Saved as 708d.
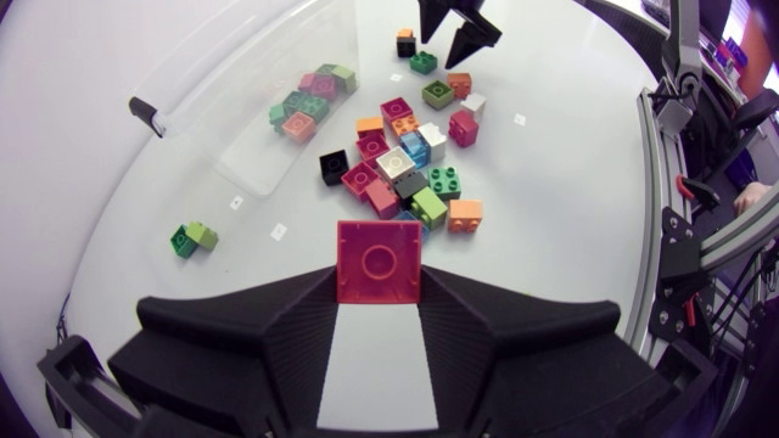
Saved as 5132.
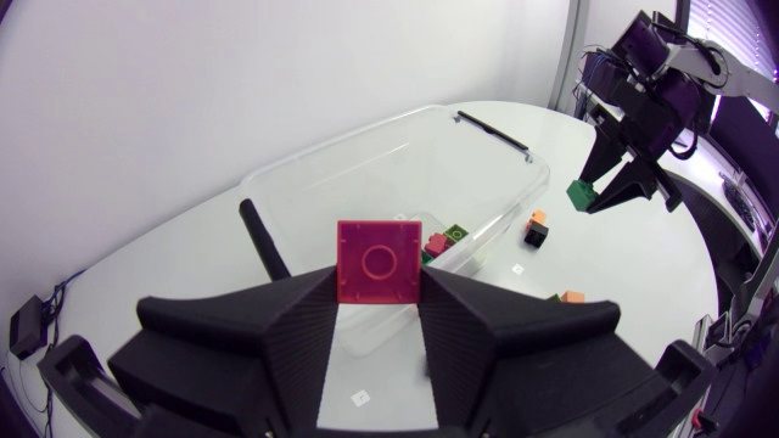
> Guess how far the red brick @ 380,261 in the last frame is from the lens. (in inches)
4.1in
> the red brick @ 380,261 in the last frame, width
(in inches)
1.3in
